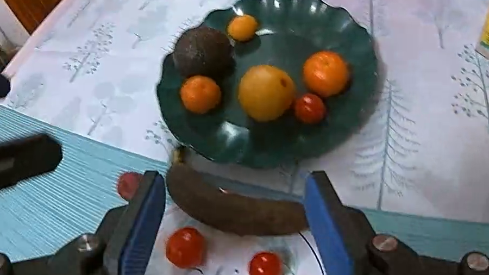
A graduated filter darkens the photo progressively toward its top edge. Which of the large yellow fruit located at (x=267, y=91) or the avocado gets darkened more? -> The avocado
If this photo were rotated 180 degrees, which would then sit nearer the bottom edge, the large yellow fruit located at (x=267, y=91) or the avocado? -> The avocado
